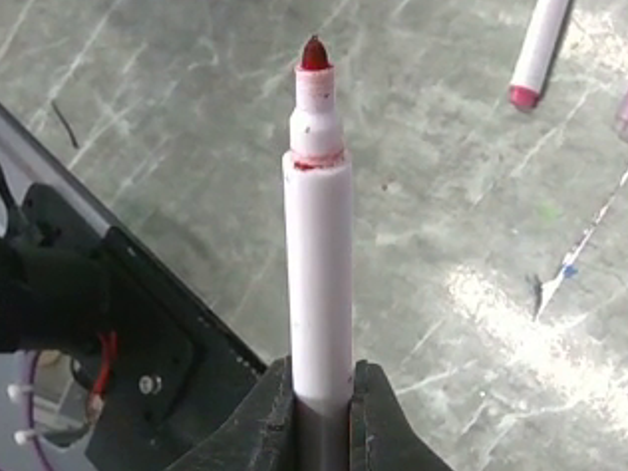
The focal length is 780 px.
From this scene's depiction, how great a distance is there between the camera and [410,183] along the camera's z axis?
37.0 centimetres

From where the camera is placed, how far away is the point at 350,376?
12.0 cm

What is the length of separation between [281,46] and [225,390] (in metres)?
0.189

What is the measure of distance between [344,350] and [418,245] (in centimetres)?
25.1

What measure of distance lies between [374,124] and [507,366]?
0.444 feet

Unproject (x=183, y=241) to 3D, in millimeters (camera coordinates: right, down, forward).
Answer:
(-76, 4, 463)

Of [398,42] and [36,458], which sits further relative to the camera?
[36,458]

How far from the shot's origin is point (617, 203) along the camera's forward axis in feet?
1.010

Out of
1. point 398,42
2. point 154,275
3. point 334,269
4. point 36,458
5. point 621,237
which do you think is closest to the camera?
point 334,269

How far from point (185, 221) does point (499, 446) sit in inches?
8.98

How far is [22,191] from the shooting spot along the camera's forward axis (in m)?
0.566

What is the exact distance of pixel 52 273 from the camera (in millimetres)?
448

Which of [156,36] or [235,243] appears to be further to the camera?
[156,36]

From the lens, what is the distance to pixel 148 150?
490 millimetres

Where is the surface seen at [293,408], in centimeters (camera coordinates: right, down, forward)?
(-0.3, 2.6, 11.5)

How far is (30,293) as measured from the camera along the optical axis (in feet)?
1.404

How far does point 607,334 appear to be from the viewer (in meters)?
0.304

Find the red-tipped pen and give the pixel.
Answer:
(316, 259)
